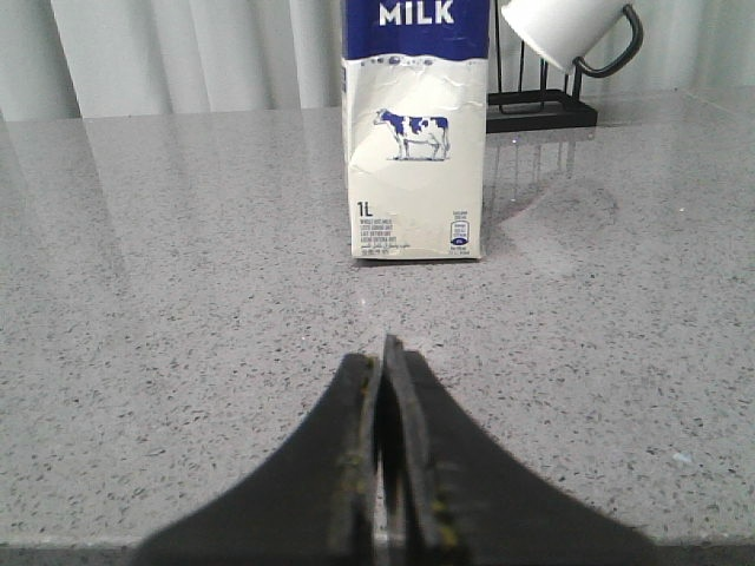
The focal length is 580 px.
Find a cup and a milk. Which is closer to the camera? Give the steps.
Cup: pixel (562, 30), depth ≈ 51.5 cm
Milk: pixel (415, 56), depth ≈ 28.2 cm
Depths: 28.2 < 51.5
Closer: milk
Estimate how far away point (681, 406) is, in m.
0.22
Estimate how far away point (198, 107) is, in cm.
75.7
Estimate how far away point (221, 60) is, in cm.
72.5
